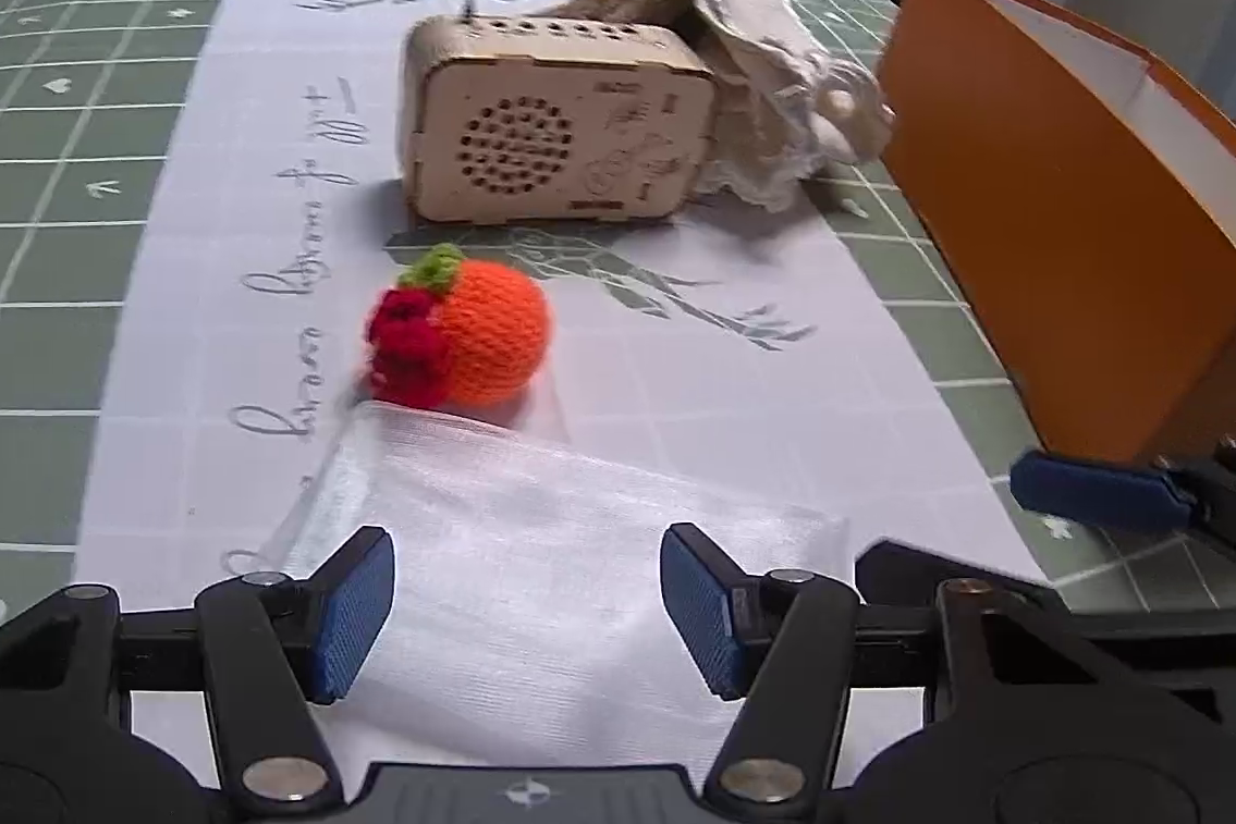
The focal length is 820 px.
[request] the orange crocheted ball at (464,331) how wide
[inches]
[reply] 2.0 in.
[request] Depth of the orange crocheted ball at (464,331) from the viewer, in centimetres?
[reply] 22.0 cm.
